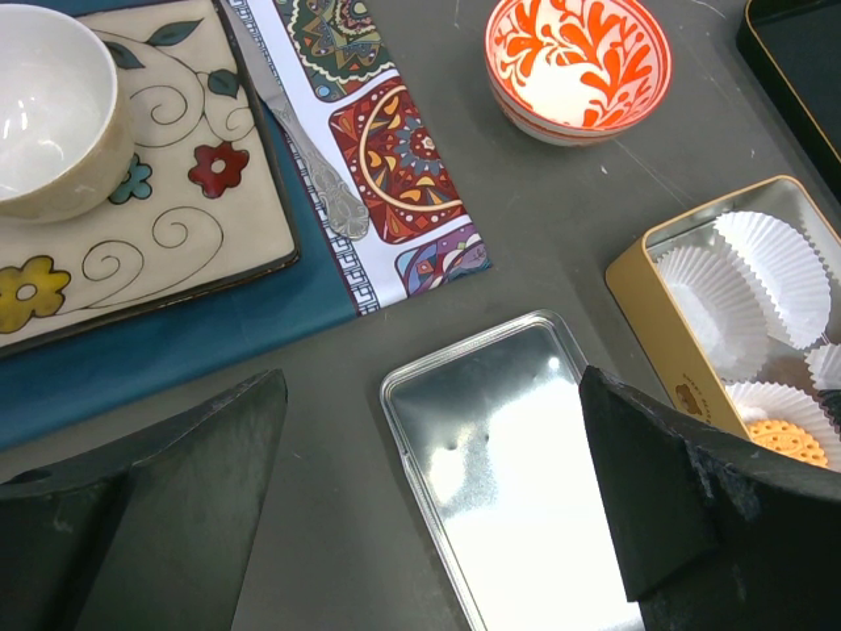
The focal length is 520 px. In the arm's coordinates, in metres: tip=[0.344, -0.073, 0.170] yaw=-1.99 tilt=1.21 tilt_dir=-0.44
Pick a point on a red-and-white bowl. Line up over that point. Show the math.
Red-and-white bowl: at (580, 69)
Where the gripper would land: (418, 437)
Error right in the image ≈ 0.109 m
Error up in the image ≈ 0.245 m
Image right, in the arm's axes = (cos(yaw), sin(yaw)) = (cos(-1.99), sin(-1.99)) = (-0.407, -0.913)
Image up, in the arm's axes = (-sin(yaw), cos(yaw)) = (0.913, -0.407)
Move = error right * image right + error up * image up = 0.109 * (-0.407, -0.913) + 0.245 * (0.913, -0.407) = (0.179, -0.199) m
Goal = tip + move = (0.344, -0.073) + (0.179, -0.199) = (0.523, -0.272) m
Length of the move = sqrt(0.179^2 + (-0.199)^2) = 0.268 m
Lined up to begin with (within 0.02 m)? 0.268 >= 0.02, so no
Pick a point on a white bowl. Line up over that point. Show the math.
White bowl: at (66, 121)
Where the gripper would land: (418, 437)
Error right in the image ≈ -0.212 m
Error up in the image ≈ 0.179 m
Image right, in the arm's axes = (cos(yaw), sin(yaw)) = (cos(-1.99), sin(-1.99)) = (-0.407, -0.913)
Image up, in the arm's axes = (-sin(yaw), cos(yaw)) = (0.913, -0.407)
Move = error right * image right + error up * image up = -0.212 * (-0.407, -0.913) + 0.179 * (0.913, -0.407) = (0.250, 0.121) m
Goal = tip + move = (0.344, -0.073) + (0.250, 0.121) = (0.594, 0.048) m
Length of the move = sqrt(0.250^2 + 0.121^2) = 0.278 m
Lined up to begin with (within 0.02 m)? 0.278 >= 0.02, so no
